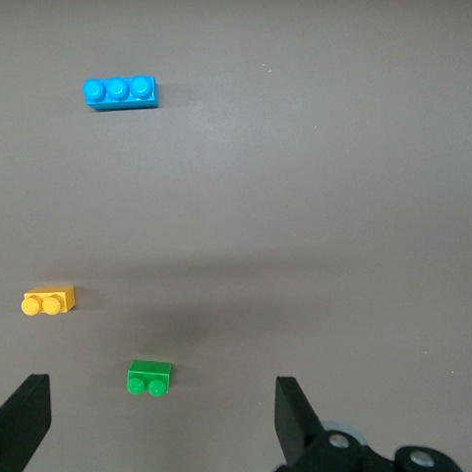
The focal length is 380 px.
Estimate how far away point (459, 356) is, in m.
0.583
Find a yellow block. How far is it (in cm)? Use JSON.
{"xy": [53, 300], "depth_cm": 54.7}
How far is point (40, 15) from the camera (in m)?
0.534
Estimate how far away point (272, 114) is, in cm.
54.2
